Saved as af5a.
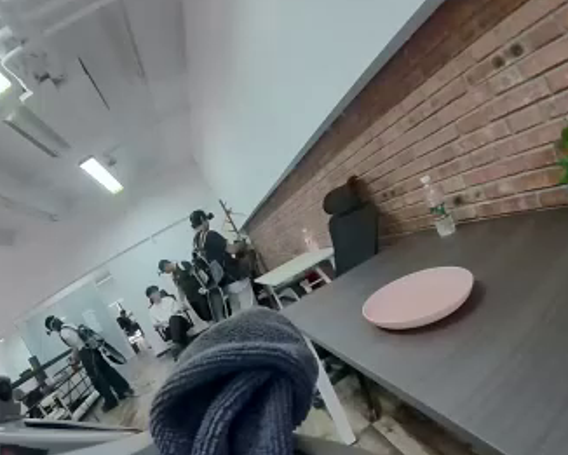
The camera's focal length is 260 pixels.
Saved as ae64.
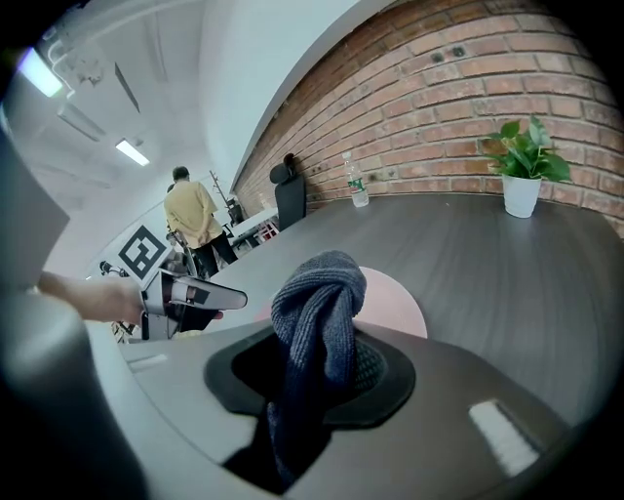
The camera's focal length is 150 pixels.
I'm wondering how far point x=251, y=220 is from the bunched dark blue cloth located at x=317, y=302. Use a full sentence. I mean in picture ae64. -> The estimated distance from point x=251, y=220 to the bunched dark blue cloth located at x=317, y=302 is 1.83 m.
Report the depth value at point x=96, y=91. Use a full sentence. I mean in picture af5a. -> The camera sees point x=96, y=91 at a depth of 1.84 m.
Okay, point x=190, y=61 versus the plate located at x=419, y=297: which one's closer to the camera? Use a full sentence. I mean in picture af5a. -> From the camera's viewpoint, the closer of point x=190, y=61 and the plate located at x=419, y=297 is the plate located at x=419, y=297.
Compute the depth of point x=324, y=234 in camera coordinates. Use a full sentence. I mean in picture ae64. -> The estimated depth of point x=324, y=234 from the camera is 0.51 m.
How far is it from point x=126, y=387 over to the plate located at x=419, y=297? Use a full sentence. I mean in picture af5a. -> Between point x=126, y=387 and the plate located at x=419, y=297, the distance is 3.80 m.
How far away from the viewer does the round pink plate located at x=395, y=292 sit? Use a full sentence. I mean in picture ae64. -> The round pink plate located at x=395, y=292 sits 0.18 m from the camera.
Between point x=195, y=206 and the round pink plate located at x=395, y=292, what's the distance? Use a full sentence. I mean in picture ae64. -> distance from point x=195, y=206 to the round pink plate located at x=395, y=292 is roughly 1.62 m
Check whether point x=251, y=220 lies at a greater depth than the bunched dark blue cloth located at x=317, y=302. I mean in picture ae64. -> yep
